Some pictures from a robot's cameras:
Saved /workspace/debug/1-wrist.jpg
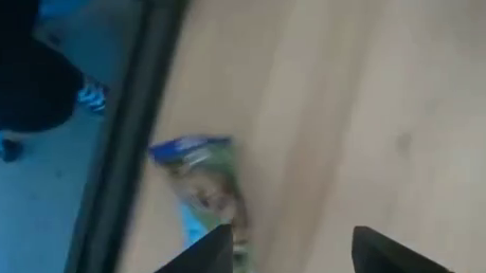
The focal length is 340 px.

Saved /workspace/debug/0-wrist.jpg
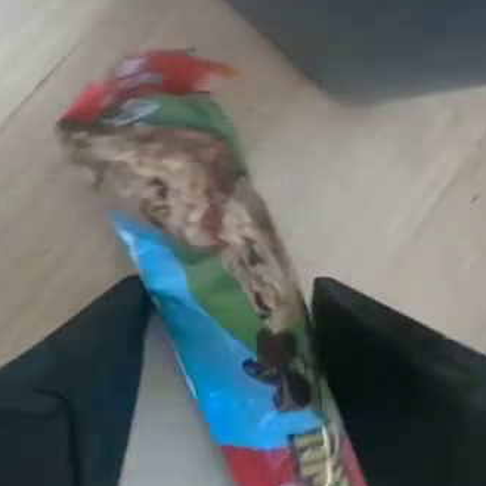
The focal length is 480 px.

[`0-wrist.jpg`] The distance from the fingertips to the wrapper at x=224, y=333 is 2.0 centimetres.
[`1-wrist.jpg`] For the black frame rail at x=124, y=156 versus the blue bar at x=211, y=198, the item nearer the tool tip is the blue bar.
